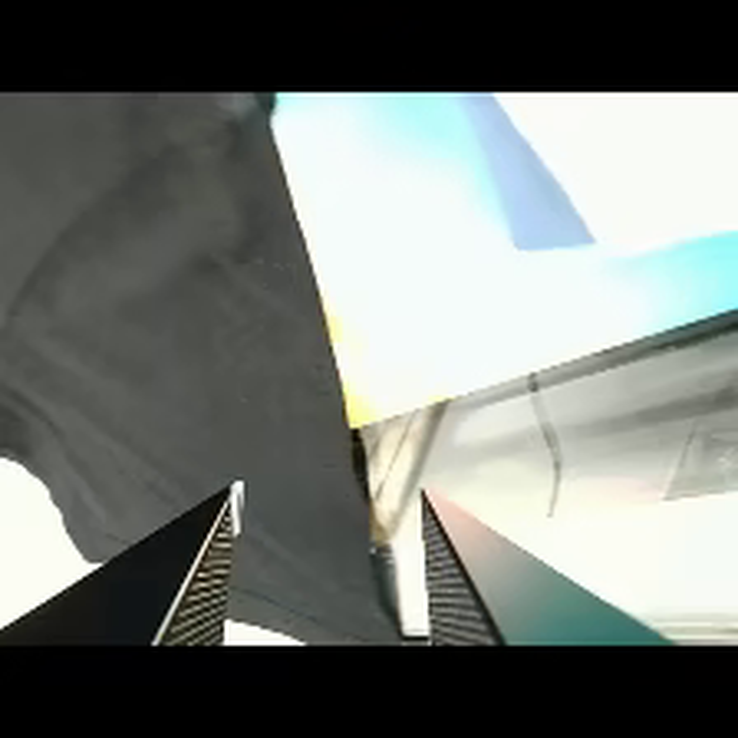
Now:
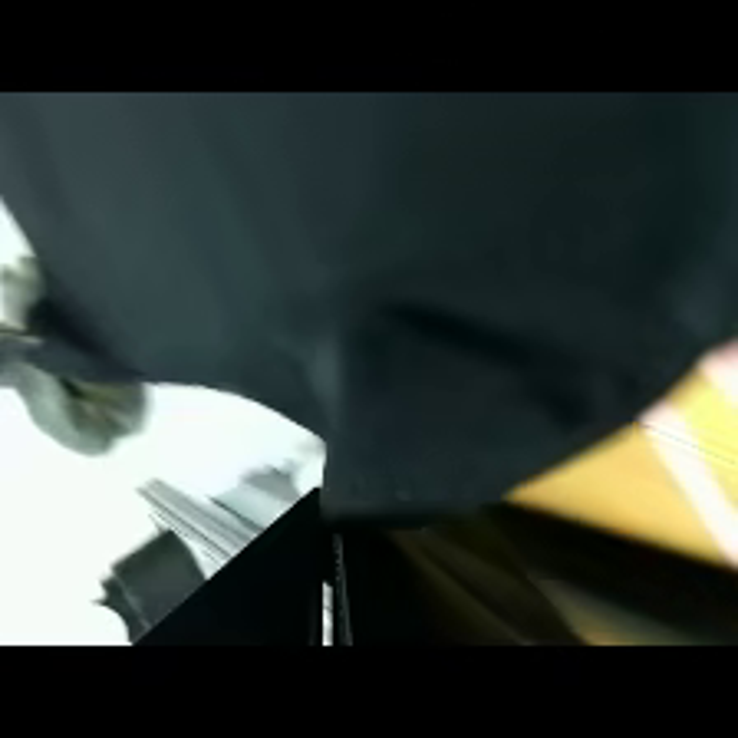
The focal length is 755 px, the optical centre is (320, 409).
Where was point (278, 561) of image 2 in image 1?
on the gripper
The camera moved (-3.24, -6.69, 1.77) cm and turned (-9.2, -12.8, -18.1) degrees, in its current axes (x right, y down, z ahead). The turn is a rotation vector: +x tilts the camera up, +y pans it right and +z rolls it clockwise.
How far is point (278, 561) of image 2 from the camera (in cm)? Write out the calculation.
In image 1: it moves with the camera, so can't triangulate
Estimated depth: about 15.0 cm
